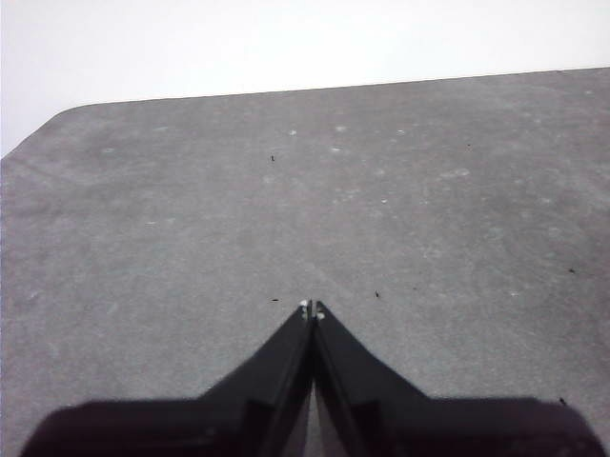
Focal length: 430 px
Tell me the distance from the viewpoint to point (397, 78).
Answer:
76.0 cm
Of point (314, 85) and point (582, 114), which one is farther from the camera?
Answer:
point (314, 85)
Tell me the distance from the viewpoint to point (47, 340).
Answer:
29.3 cm
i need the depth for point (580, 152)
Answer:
49.5 cm
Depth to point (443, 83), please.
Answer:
75.2 cm
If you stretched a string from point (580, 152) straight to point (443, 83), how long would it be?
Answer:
31.5 cm
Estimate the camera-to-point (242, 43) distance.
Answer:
70.3 cm
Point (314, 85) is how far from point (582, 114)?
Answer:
41.0 cm
